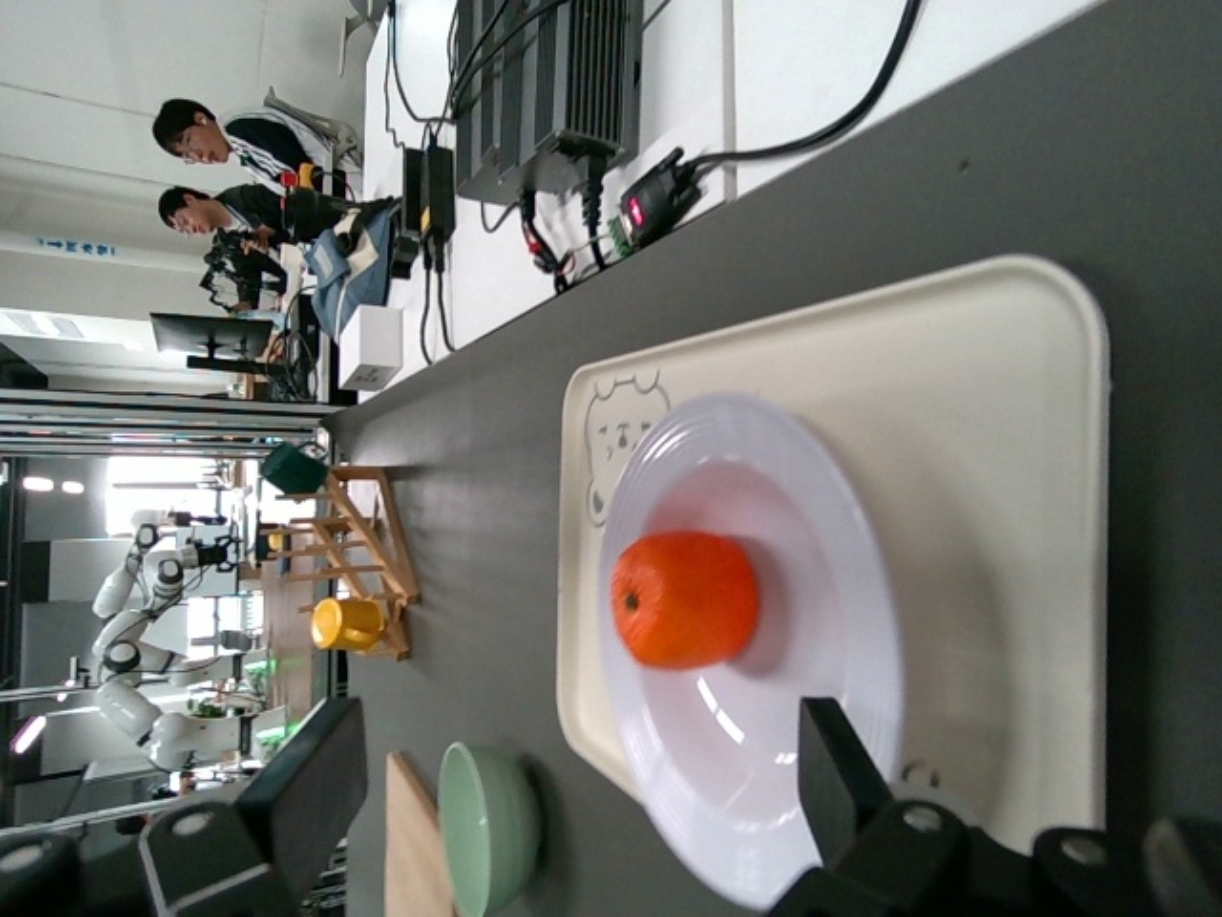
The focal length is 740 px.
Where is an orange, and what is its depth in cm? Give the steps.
Position in the image: (686, 598)
Endpoints: (611, 606), (759, 593)
Size in pixels = √((759 - 611)² + (606 - 593)²) = 149 px
Physical size ≈ 7.2 cm
Distance from the camera = focal length × physical size / size in pixels = 740 × 7.2 / 149 = 35.8 cm
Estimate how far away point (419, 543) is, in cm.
94.6
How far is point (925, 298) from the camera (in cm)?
27.6
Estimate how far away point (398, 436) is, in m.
1.069
